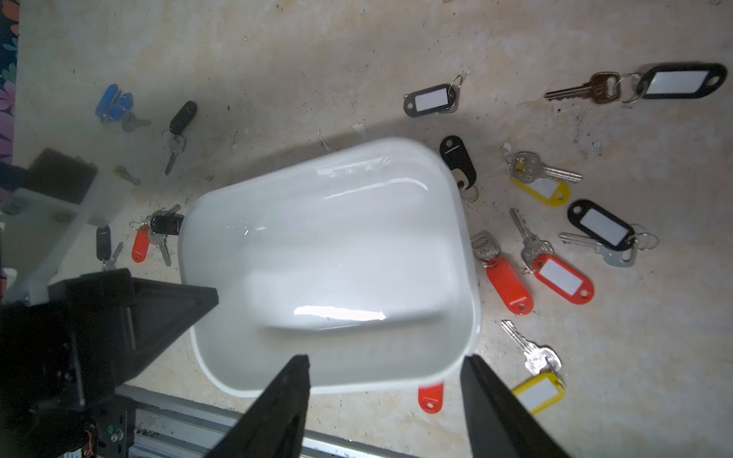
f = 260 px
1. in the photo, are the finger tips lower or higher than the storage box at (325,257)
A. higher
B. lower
B. lower
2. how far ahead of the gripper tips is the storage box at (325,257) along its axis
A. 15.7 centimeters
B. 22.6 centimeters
A. 15.7 centimeters
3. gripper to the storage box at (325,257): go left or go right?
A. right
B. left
B. left
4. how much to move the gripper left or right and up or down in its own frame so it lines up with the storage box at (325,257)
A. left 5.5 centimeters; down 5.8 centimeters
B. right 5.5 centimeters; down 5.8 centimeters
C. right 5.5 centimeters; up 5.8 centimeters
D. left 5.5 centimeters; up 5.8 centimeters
A. left 5.5 centimeters; down 5.8 centimeters
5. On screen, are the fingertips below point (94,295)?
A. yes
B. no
A. yes
